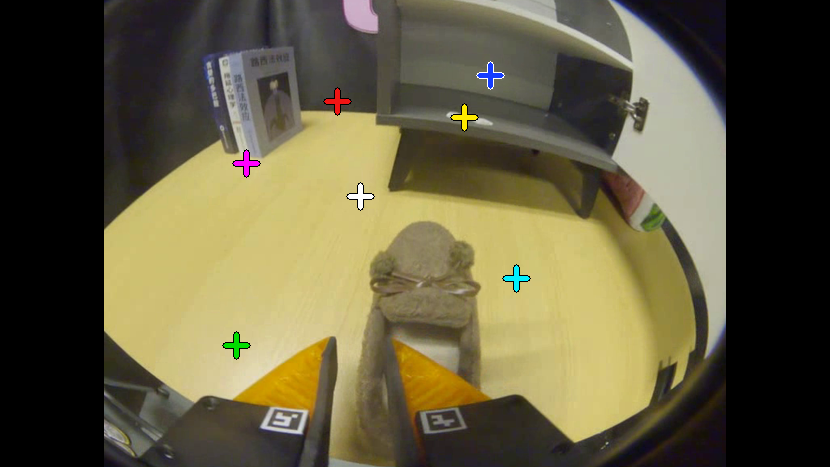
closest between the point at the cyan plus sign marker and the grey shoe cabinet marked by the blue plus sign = the point at the cyan plus sign marker
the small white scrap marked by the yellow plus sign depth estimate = 300 mm
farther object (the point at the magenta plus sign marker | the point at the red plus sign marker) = the point at the red plus sign marker
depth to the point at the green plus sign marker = 181 mm
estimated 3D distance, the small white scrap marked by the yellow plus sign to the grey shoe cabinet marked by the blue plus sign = 271 mm
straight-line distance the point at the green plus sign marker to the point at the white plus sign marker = 261 mm
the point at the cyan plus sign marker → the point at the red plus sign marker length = 723 mm
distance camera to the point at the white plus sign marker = 352 mm
